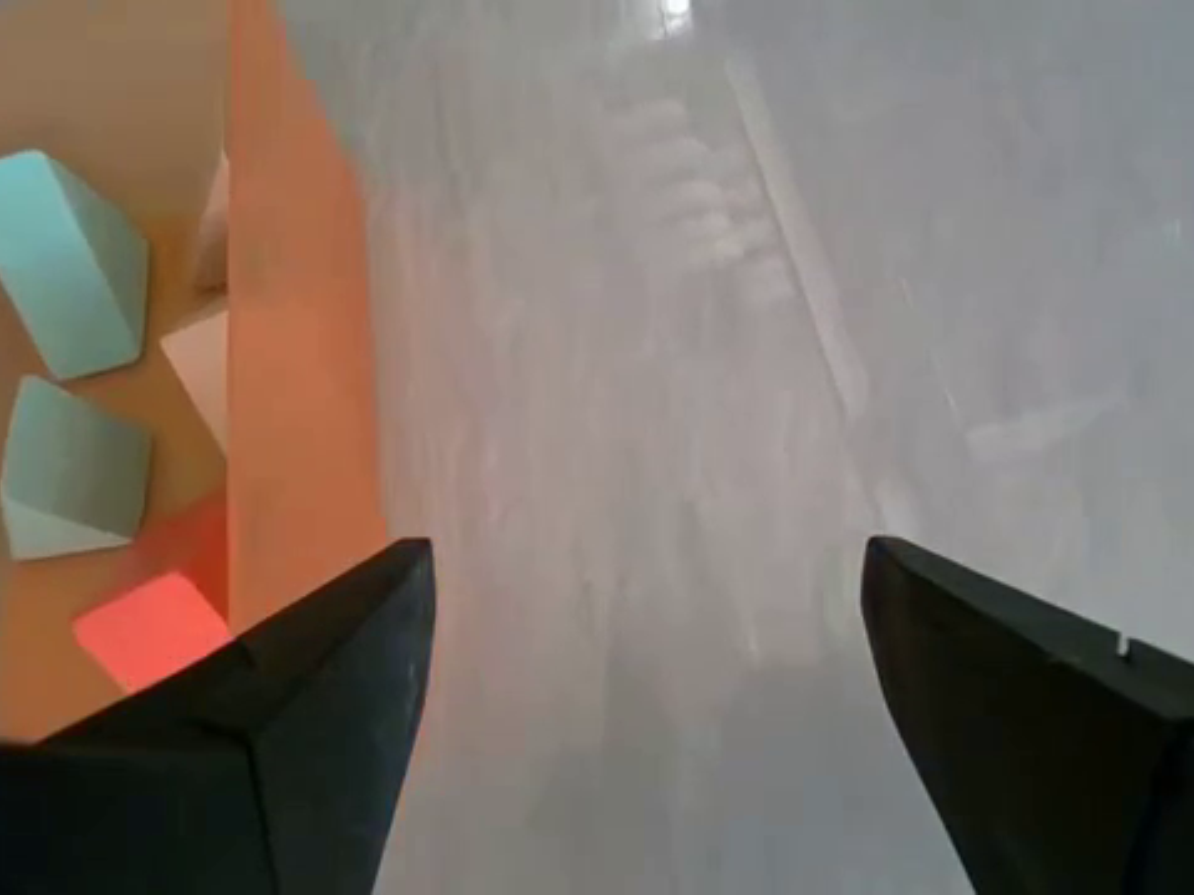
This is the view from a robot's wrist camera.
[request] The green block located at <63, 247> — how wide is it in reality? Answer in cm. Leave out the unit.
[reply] 3.5
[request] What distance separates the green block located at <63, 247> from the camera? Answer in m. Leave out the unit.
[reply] 0.212
